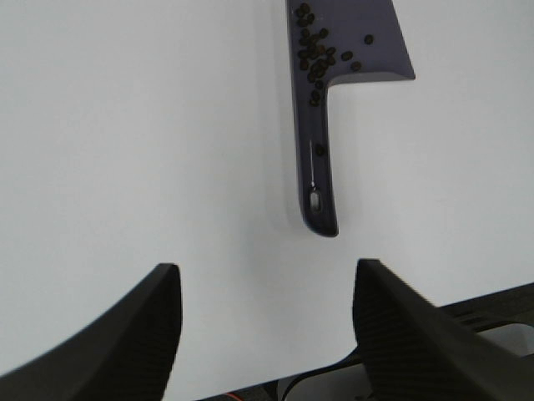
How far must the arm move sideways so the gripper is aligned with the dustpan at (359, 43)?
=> 92 mm right.
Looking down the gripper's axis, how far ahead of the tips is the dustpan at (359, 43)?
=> 305 mm.
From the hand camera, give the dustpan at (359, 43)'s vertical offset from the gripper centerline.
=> 57 mm up.
